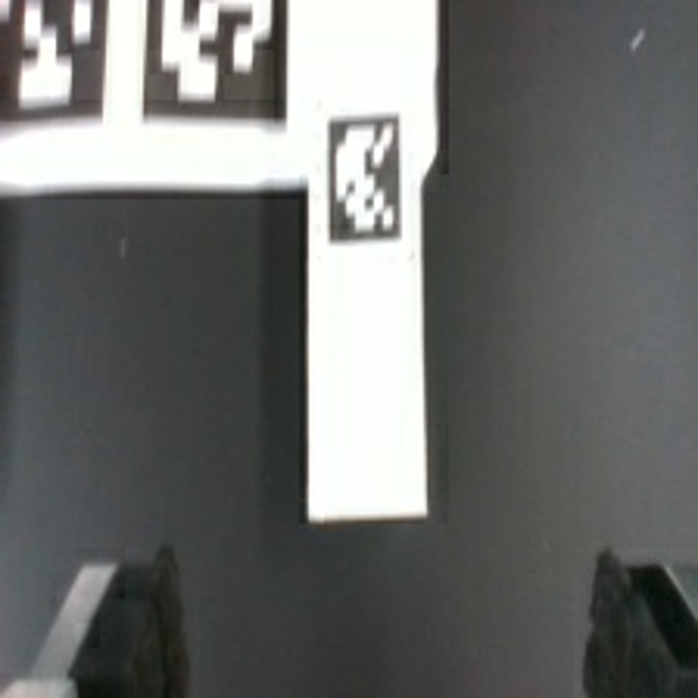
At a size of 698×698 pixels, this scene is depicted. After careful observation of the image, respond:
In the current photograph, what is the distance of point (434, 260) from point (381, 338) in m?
0.038

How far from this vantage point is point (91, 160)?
15.9cm

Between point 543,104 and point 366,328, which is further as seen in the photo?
point 543,104

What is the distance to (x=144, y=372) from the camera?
15.6cm

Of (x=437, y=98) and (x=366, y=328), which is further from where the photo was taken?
(x=437, y=98)

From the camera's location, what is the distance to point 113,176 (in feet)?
0.520

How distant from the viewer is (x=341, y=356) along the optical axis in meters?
0.126

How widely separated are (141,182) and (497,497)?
0.411 ft

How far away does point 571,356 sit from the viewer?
6.02 inches

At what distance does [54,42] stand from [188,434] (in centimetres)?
8.5

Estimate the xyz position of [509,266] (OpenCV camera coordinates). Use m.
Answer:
(0.049, -0.014, 0.155)

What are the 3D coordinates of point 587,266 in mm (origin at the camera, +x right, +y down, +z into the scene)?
(73, -14, 154)

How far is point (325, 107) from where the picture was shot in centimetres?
13.0

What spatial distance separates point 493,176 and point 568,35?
0.115 feet

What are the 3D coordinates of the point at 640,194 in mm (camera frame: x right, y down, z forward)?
(90, -26, 155)

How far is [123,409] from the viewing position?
0.155m

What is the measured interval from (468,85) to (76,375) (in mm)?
135

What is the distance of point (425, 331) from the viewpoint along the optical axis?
6.09 inches

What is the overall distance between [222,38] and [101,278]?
5.8cm

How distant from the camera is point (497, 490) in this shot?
0.496 feet

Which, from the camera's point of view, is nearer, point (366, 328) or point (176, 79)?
point (366, 328)
